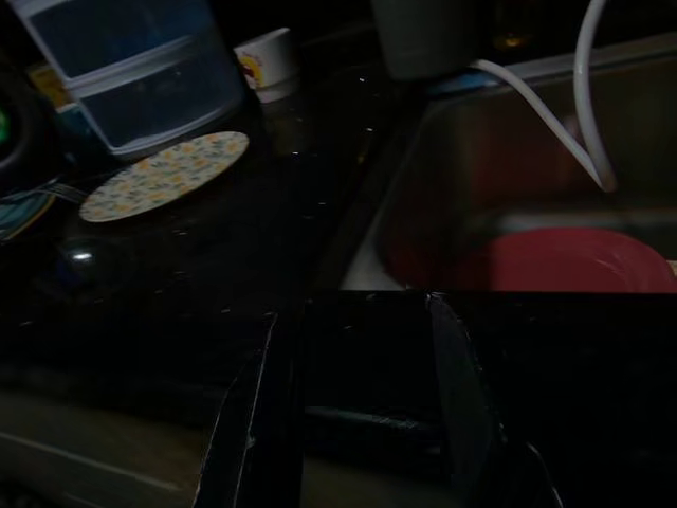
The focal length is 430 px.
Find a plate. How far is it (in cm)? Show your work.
Position in the image: (175, 171)
Opposite edges: (82, 217), (245, 136)
Size in pixels = √((245 - 82)² + (217 - 136)²) = 182 px
Real size ≈ 19.8 cm
Distance from the camera = focal length · real size / size in pixels = 430 · 19.8 / 182 = 46.8 cm
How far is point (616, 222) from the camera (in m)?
0.495
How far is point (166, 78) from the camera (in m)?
0.581
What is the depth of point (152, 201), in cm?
43.1
